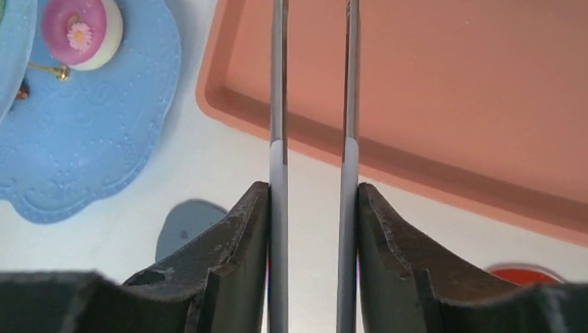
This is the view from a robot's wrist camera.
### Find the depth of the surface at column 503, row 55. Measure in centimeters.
27 centimeters

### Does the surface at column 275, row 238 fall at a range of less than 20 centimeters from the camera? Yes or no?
yes

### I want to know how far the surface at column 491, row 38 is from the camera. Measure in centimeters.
27 centimeters

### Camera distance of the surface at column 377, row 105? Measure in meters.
0.30 meters

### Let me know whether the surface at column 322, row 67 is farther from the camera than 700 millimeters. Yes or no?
no

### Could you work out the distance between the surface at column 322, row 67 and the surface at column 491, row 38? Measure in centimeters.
11 centimeters

